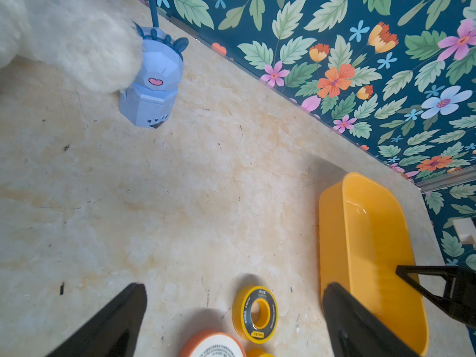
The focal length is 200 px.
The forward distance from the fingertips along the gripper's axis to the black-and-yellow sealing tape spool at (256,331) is 6.6cm.
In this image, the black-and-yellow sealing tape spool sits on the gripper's right.
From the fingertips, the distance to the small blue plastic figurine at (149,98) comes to 20.3cm.
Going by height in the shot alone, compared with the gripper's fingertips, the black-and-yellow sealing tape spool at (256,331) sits lower.
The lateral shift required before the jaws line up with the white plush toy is 10.5cm left.
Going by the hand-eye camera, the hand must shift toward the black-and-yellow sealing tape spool down.
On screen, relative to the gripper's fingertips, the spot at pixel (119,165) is higher.
